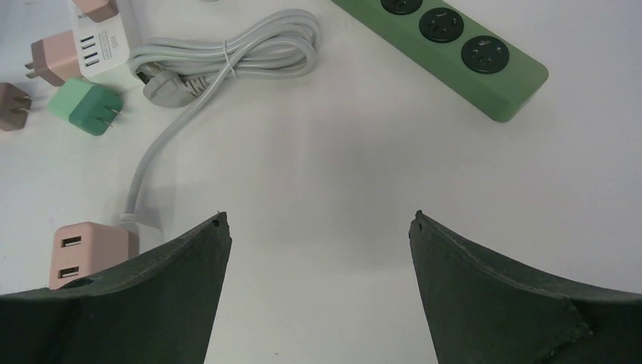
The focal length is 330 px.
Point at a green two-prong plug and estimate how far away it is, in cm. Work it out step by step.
Pixel: (85, 104)
Edges: (75, 125), (96, 85)
Span in the image = √((96 − 75)² + (125 − 85)²) = 45 px
Physical span ≈ 4.0 cm
Depth = focal length × physical span / span in the image = 330 × 4.0 / 45 = 29.3 cm
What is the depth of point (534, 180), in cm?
25.2
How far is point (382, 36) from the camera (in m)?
0.307
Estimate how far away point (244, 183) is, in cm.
27.5
